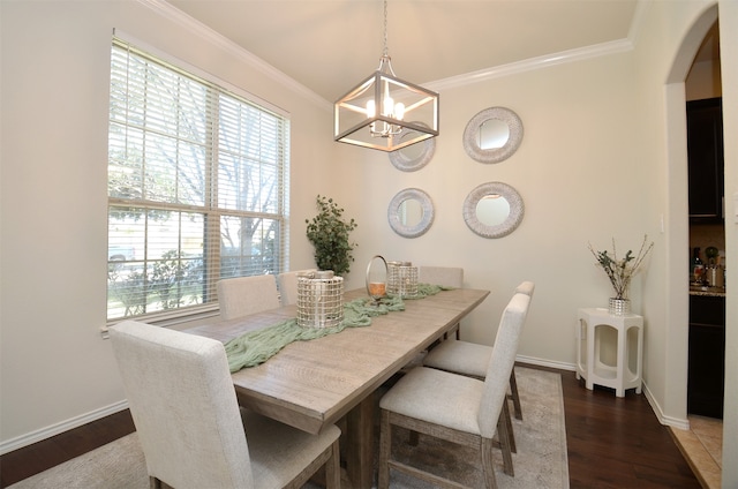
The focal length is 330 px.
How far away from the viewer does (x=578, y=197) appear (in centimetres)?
299

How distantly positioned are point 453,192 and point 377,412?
227cm

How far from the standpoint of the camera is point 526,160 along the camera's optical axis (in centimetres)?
318

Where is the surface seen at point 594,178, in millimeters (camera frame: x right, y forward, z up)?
(2000, 2930, 588)

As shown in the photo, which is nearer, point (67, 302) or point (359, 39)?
point (67, 302)

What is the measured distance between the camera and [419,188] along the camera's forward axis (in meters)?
3.72

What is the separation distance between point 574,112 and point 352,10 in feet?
7.04

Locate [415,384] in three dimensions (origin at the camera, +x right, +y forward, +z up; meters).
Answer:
(0.22, 1.56, -0.66)

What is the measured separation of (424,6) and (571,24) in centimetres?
122

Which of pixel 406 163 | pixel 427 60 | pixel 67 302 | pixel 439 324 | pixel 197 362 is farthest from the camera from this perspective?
pixel 406 163

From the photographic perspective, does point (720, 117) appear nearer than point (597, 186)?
Yes

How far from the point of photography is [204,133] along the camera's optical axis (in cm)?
278

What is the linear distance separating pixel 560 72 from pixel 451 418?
324 cm

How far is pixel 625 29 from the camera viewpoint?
8.76ft

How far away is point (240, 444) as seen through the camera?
2.79 ft

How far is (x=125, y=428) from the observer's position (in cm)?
204

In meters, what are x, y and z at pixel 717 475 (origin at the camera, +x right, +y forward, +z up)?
(1.67, 1.58, -1.10)

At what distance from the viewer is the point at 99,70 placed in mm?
2113

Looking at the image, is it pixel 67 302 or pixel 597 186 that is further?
pixel 597 186

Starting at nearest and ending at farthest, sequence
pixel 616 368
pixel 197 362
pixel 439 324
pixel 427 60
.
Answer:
pixel 197 362 → pixel 439 324 → pixel 616 368 → pixel 427 60

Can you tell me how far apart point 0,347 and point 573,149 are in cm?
426

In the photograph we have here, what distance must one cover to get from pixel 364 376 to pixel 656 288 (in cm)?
241

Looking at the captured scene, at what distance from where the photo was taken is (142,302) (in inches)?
93.7
